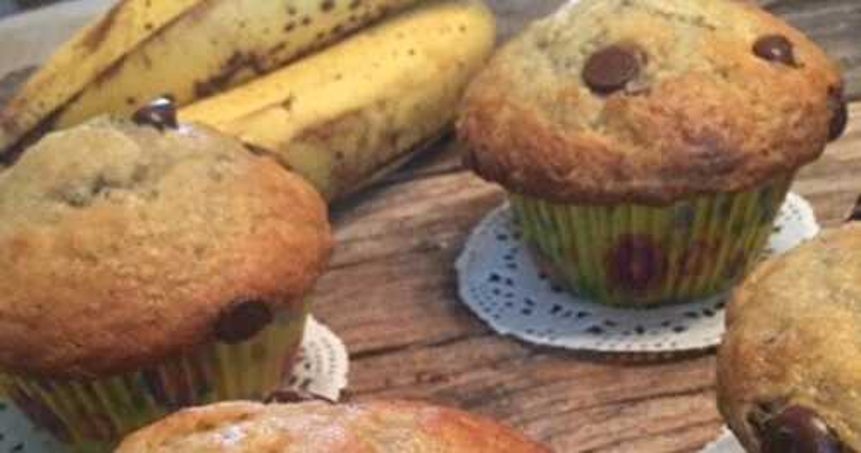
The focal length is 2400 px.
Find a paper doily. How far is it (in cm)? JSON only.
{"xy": [581, 317], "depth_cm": 62.4}
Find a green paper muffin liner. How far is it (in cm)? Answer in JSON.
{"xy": [651, 245], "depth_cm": 61.1}
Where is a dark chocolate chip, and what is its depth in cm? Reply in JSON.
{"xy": [612, 68], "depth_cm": 59.6}
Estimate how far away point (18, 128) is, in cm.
66.5
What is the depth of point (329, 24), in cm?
69.6
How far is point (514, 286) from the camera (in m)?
0.64
